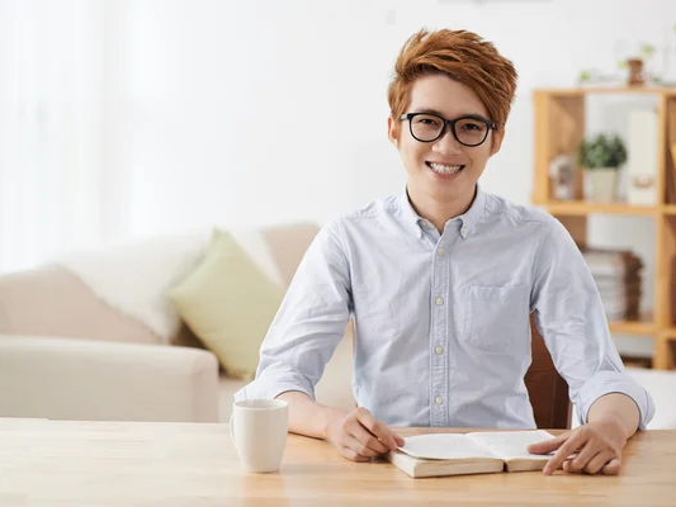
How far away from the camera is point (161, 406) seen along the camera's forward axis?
266cm

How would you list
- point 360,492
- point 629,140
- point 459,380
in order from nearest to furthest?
point 360,492 < point 459,380 < point 629,140

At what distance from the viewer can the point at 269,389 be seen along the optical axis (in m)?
1.70

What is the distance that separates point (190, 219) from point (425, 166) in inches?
136

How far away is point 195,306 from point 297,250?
2.34ft

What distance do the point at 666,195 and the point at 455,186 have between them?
2786mm

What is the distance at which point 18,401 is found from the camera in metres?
2.76

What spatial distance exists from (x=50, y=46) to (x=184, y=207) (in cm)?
102

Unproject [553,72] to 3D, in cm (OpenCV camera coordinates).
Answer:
(90, -75, 465)

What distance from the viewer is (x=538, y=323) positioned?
1842mm

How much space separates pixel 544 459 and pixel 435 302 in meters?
0.44

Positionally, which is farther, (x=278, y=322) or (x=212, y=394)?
(x=212, y=394)

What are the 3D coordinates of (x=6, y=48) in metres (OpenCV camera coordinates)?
(-1.24, -0.77, 4.18)

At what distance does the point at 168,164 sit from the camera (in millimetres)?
5148

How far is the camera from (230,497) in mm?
1289

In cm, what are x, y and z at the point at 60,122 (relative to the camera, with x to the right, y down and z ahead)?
(-113, -54, 455)

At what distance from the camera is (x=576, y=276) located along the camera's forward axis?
1804 millimetres

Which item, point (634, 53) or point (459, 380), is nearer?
point (459, 380)

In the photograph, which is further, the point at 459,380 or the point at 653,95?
the point at 653,95

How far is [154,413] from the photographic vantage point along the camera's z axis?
8.76ft

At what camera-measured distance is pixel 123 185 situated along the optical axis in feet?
16.7

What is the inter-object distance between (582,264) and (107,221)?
3.43 metres

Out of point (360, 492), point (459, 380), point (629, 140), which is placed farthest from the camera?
point (629, 140)
